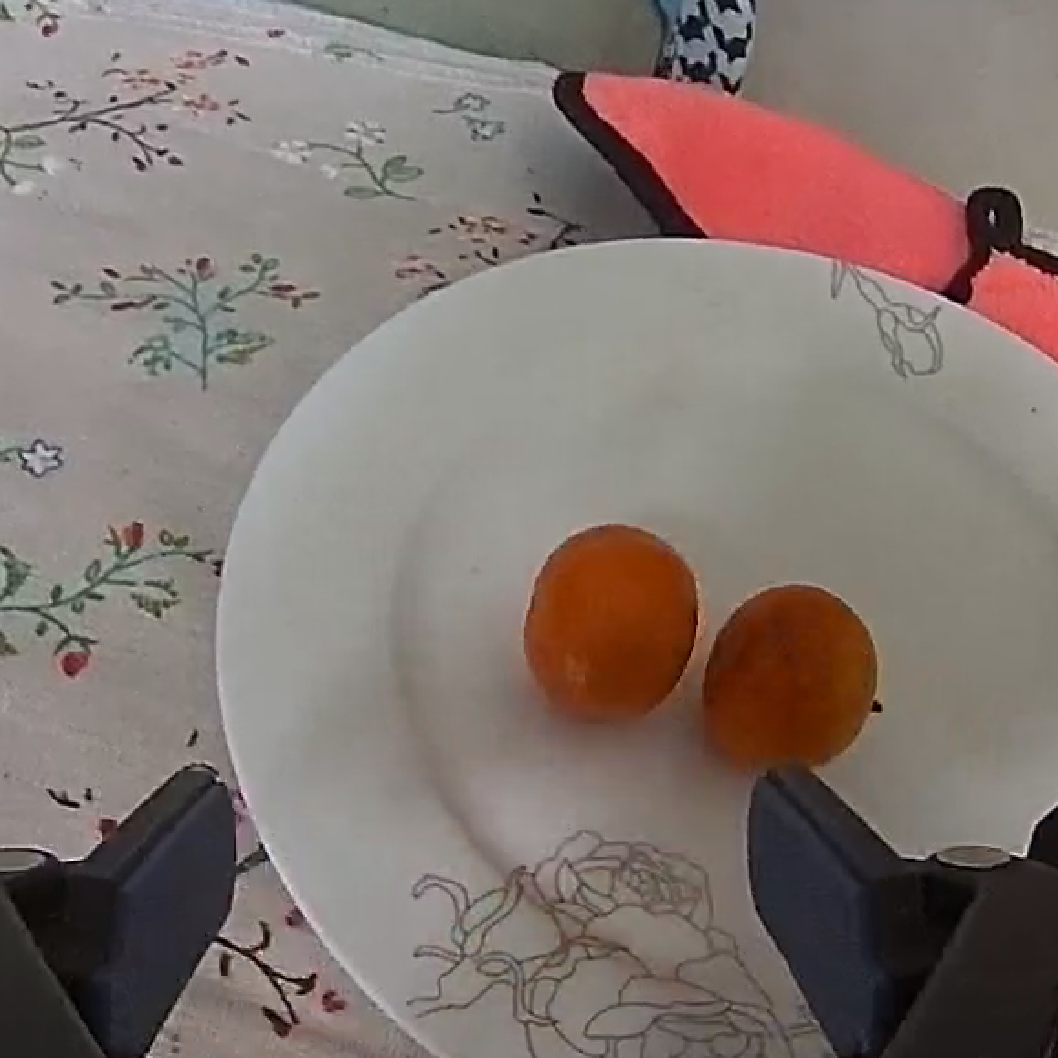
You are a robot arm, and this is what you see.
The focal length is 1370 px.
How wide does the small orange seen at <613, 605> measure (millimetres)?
Roughly 28 mm.
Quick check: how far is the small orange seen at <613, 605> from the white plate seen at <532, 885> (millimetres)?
About 47 mm.
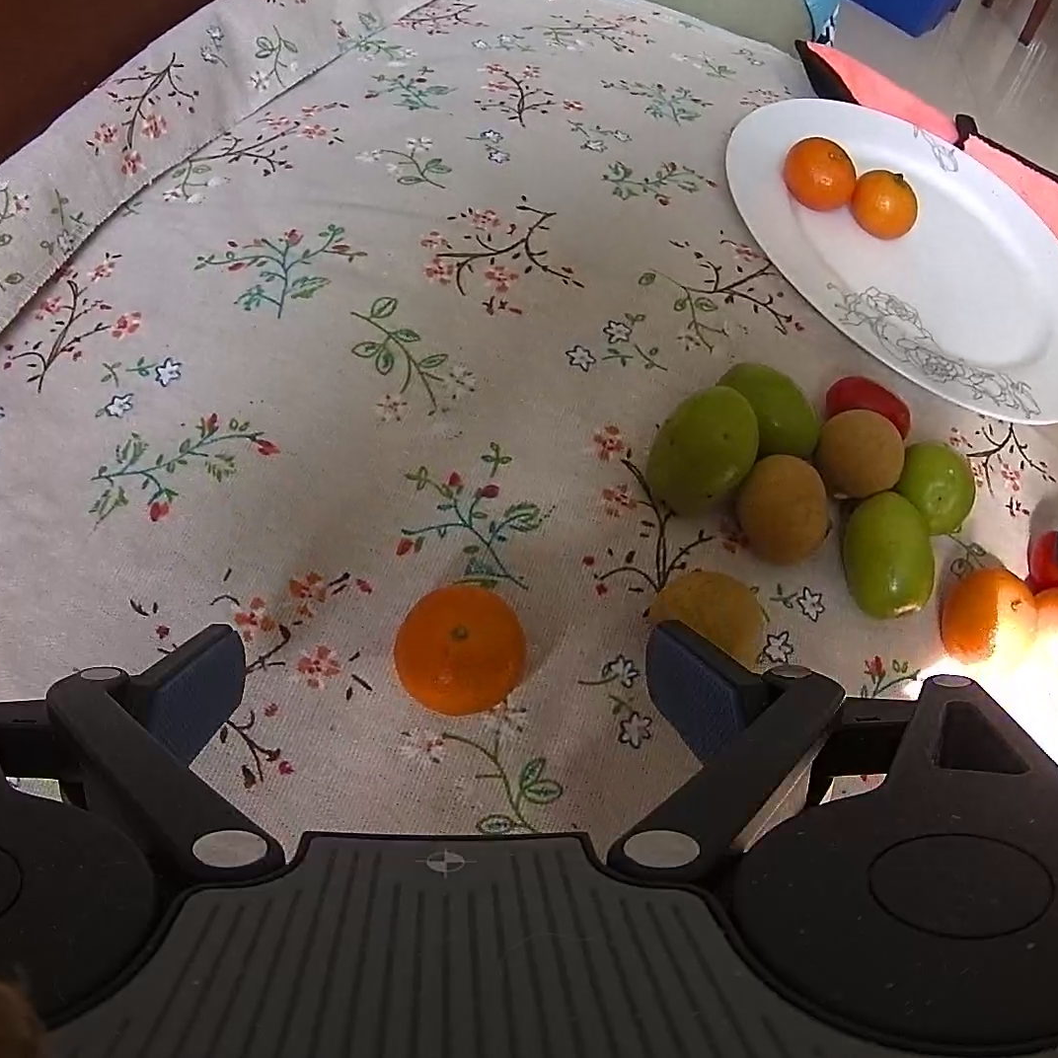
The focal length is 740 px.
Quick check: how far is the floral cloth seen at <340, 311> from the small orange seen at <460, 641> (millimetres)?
About 120 mm.
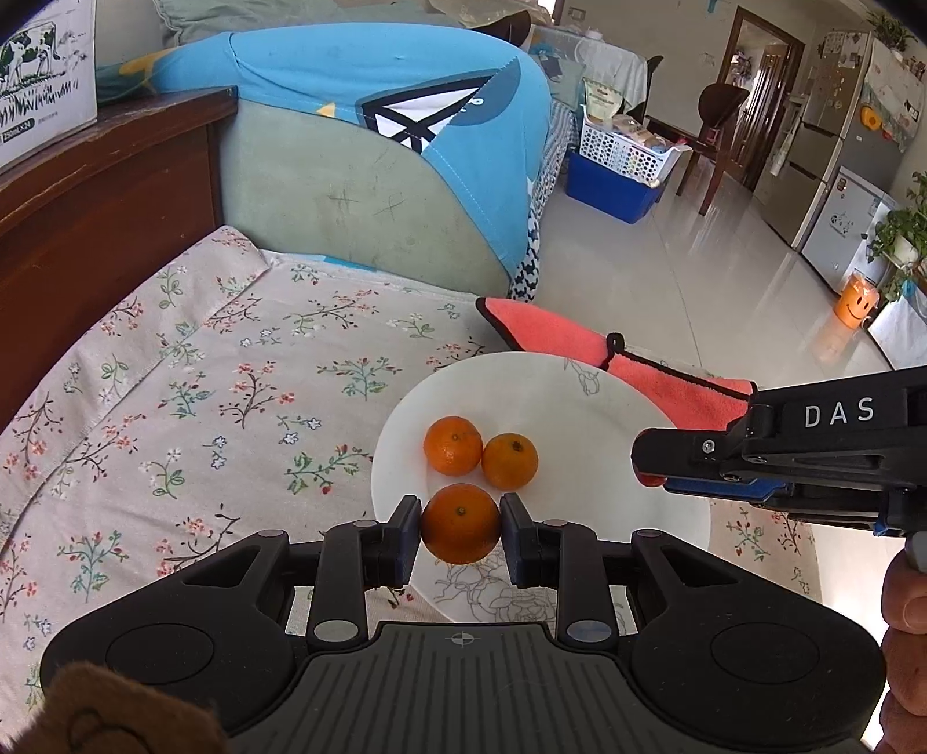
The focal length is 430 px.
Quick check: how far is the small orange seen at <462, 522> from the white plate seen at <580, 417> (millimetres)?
About 172 mm.
